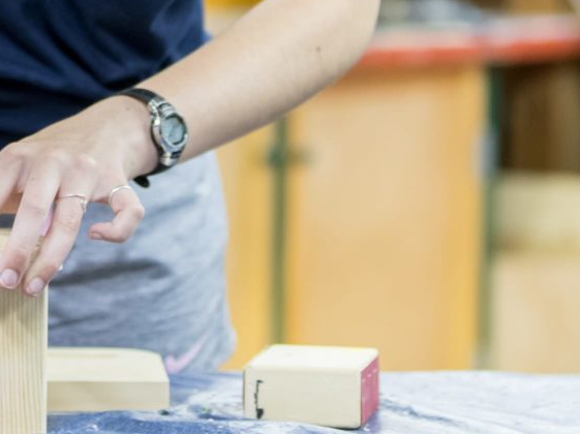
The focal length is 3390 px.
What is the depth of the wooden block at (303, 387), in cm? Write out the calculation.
Edges: (242, 383), (379, 389)
True size: about 8.5 cm
Apparent size = sqrt((379 - 242)^2 + (389 - 383)^2) = 137 px
Distance from the camera = focal length * true size / apparent size = 3390 * 8.5 / 137 = 210.3 cm
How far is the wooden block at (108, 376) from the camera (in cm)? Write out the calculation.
Edges: (47, 382), (169, 378)
True size: about 7.7 cm
Apparent size = sqrt((169 - 47)^2 + (382 - 378)^2) = 122 px
Distance from the camera = focal length * true size / apparent size = 3390 * 7.7 / 122 = 214.0 cm
